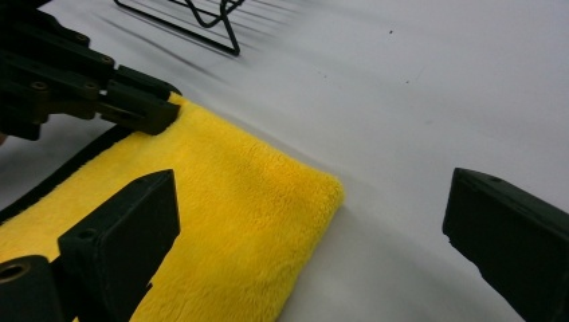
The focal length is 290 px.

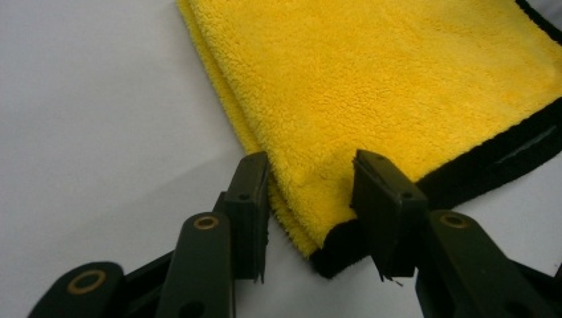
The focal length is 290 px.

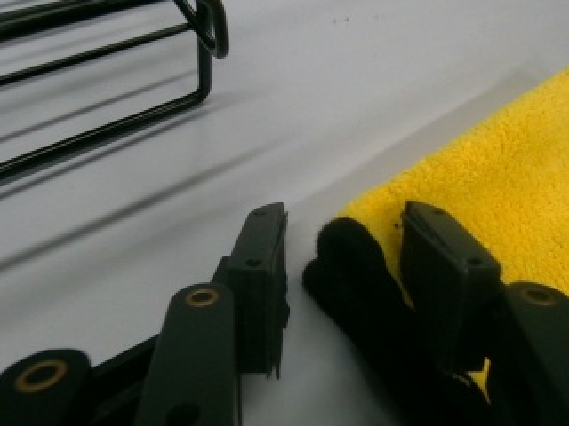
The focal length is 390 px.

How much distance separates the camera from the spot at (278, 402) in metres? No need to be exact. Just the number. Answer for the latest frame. 0.10
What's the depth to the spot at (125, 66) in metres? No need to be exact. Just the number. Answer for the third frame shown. 0.14
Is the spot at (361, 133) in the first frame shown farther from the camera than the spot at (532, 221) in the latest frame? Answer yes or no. yes
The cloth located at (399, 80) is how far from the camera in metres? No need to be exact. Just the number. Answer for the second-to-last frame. 0.14
